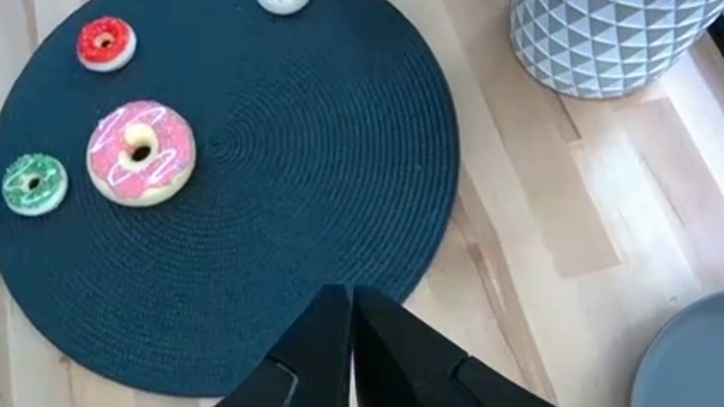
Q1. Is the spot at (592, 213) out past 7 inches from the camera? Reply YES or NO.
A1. YES

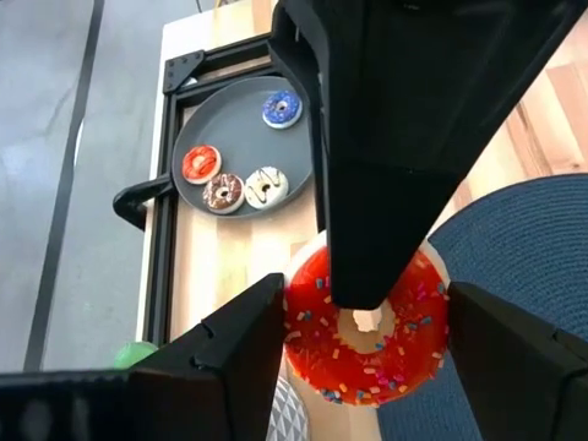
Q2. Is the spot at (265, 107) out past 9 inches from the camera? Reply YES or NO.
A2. YES

